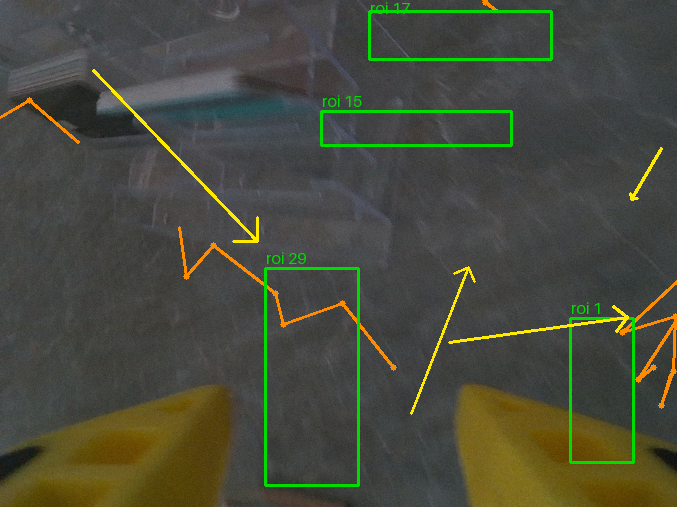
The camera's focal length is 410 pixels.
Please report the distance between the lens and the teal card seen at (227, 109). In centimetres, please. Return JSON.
{"estimate_cm": 15.7}
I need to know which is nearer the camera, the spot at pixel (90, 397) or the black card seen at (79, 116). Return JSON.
{"estimate": "black card seen at (79, 116)"}
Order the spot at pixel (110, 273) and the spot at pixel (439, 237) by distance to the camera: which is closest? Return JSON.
{"estimate": "spot at pixel (439, 237)"}
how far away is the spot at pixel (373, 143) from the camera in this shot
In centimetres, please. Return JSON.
{"estimate_cm": 21.3}
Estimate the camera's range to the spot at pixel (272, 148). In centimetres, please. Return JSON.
{"estimate_cm": 25.1}
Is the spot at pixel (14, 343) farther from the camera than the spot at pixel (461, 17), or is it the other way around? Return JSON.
{"estimate": "spot at pixel (14, 343)"}
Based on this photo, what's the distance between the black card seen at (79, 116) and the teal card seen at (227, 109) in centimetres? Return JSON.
{"estimate_cm": 12.1}
